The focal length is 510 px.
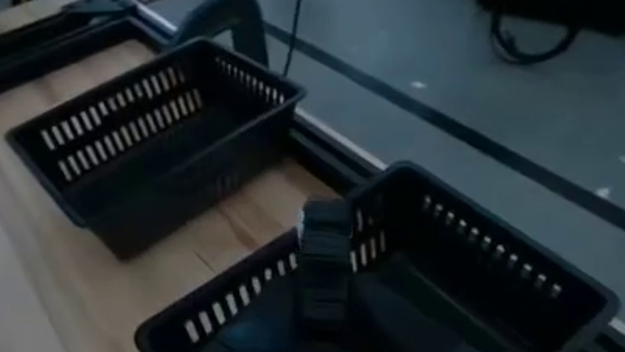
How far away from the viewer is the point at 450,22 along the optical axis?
2.15 meters

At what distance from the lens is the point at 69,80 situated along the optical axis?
44.1cm

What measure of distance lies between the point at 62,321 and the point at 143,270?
5.1cm

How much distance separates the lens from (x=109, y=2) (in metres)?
0.50

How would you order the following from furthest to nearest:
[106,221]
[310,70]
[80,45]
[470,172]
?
[310,70], [470,172], [80,45], [106,221]

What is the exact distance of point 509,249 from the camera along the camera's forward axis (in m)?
0.23

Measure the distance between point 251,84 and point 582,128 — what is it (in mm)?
1539

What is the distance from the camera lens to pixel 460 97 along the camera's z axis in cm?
176.4

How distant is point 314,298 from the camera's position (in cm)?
9.9

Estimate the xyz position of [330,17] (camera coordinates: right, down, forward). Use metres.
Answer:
(0.069, -0.674, 2.236)

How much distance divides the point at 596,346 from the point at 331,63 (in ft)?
5.96

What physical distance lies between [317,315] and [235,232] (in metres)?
0.21

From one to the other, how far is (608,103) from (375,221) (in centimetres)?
172.6

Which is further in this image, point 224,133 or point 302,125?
point 224,133

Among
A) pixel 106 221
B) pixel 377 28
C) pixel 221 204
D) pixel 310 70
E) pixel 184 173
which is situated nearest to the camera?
pixel 106 221

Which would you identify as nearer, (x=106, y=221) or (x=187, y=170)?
(x=106, y=221)

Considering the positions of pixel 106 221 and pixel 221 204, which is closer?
pixel 106 221

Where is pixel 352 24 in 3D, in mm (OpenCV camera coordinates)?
(158, -632, 2189)

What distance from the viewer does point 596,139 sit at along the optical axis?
158.4 centimetres

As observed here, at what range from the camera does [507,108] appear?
67.32 inches

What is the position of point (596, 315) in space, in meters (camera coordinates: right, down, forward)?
(0.106, 0.052, 0.195)

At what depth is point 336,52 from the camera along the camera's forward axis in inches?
79.57

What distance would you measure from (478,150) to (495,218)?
139.7 cm
